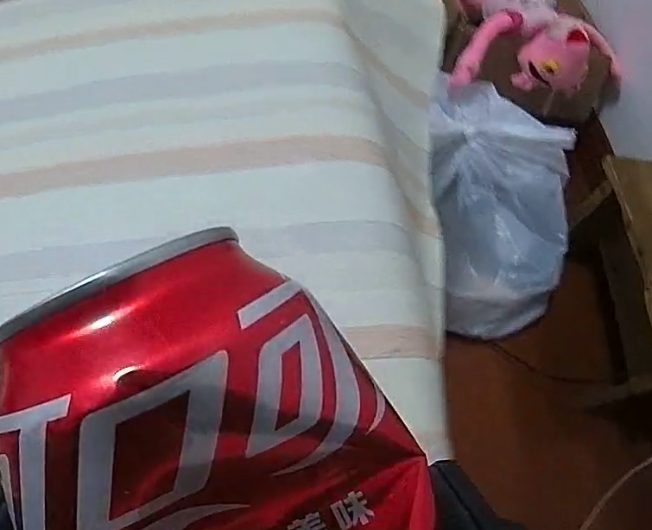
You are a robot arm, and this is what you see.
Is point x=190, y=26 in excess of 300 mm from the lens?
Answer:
No
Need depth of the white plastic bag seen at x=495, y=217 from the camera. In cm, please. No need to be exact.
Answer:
Close to 62 cm.
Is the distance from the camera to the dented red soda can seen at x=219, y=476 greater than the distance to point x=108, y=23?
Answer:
No
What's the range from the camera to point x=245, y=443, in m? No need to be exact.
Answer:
0.08 m.
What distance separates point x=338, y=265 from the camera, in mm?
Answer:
The camera is 192 mm from point x=338, y=265.
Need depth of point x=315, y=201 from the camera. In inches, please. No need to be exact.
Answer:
It's about 8 in away.
